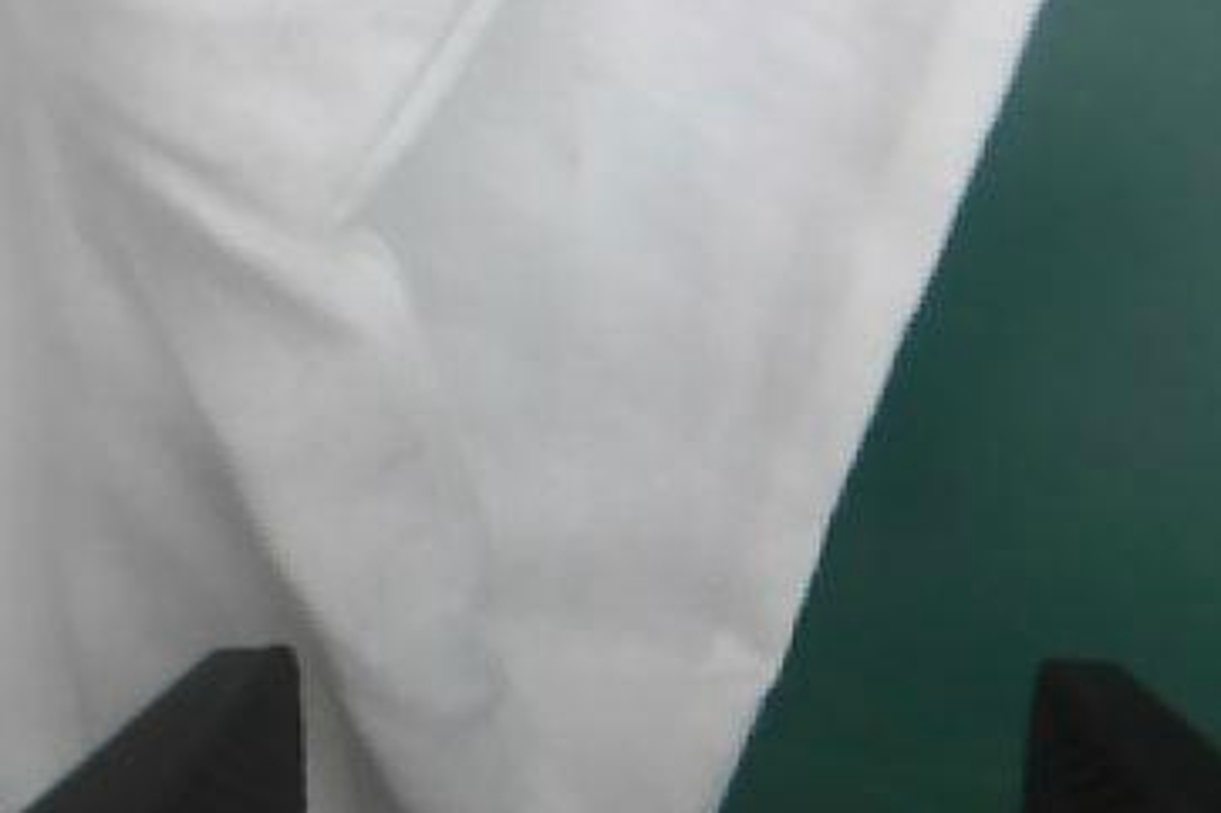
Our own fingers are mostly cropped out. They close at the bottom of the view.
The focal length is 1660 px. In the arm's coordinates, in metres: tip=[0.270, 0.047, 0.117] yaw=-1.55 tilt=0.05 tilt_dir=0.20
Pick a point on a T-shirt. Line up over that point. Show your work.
T-shirt: pixel (551, 757)
Spot straight below the gripper: (662, 569)
Error right in the image ~ -0.009 m
Error up in the image ~ -0.017 m
Image right, in the arm's axes = (cos(yaw), sin(yaw)) = (cos(-1.55), sin(-1.55)) = (0.021, -1.000)
Image up, in the arm's axes = (-sin(yaw), cos(yaw)) = (1.000, 0.021)
Move = error right * image right + error up * image up = -0.009 * (0.021, -1.000) + (-0.017) * (1.000, 0.021) = (-0.017, 0.009) m
Goal = tip + move = (0.270, 0.047) + (-0.017, 0.009) = (0.253, 0.056) m
Length of the move = sqrt((-0.017)**2 + 0.009**2) = 0.019 m
Lined up before the move (within 0.02 m)? 0.019 < 0.02, so yes
